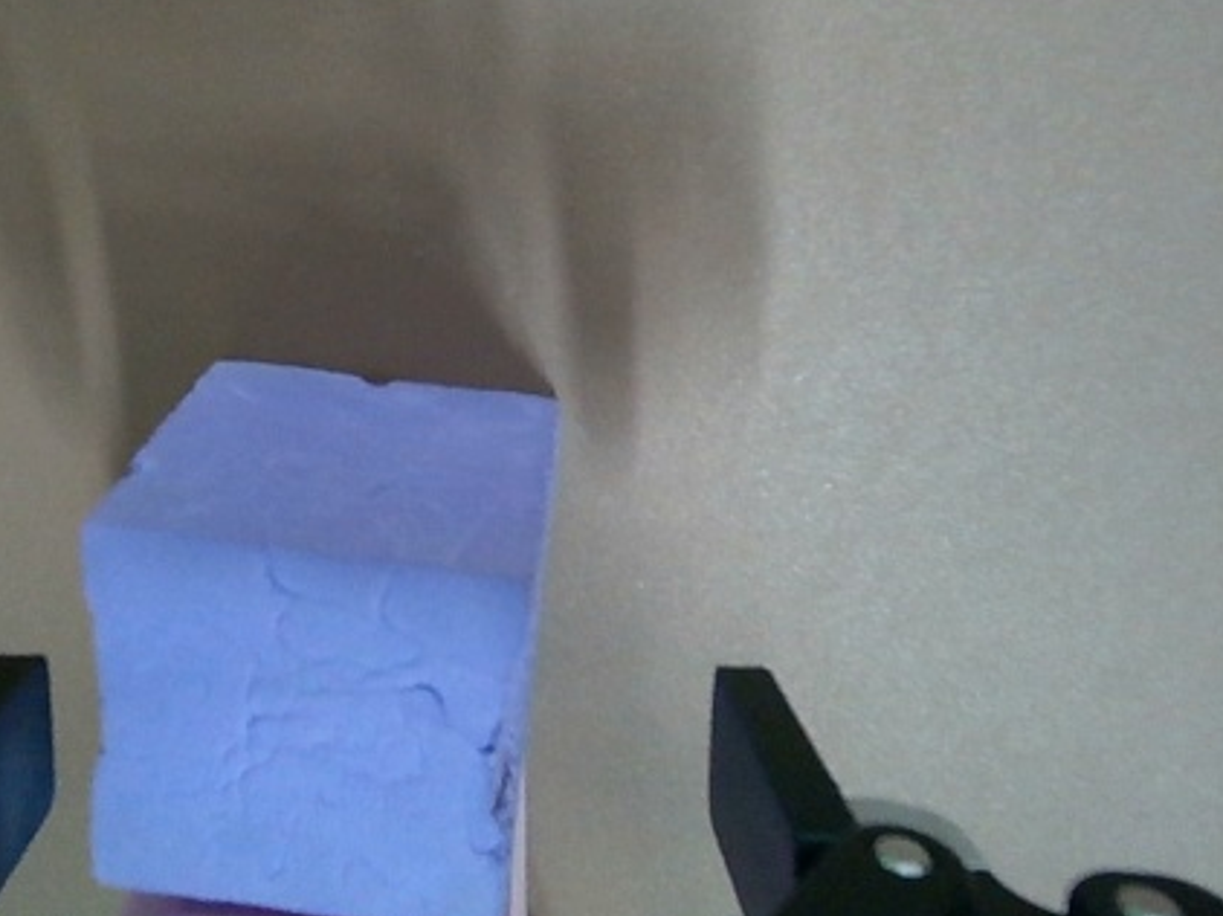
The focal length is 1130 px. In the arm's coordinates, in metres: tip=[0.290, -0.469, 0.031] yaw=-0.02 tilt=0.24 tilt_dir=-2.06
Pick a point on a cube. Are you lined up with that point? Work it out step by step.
Cube: at (323, 688)
Going straight down, the gripper lands at: (384, 723)
Offset right in the picture ≈ -0.004 m
Offset up in the picture ≈ 0.019 m
Picture right, in the arm's axes = (cos(yaw), sin(yaw)) = (cos(-0.02), sin(-0.02)) = (1.000, -0.020)
Picture up, in the arm's axes = (-sin(yaw), cos(yaw)) = (0.020, 1.000)
Move = offset right × picture right + offset up × picture up = -0.004 × (1.000, -0.020) + 0.019 × (0.020, 1.000) = (-0.004, 0.019) m
Target = tip + move = (0.290, -0.469) + (-0.004, 0.019) = (0.286, -0.450) m
Length of the move = √((-0.004)² + 0.019²) = 0.019 m
Lined up (within 0.02 m)? 0.019 < 0.02, so yes
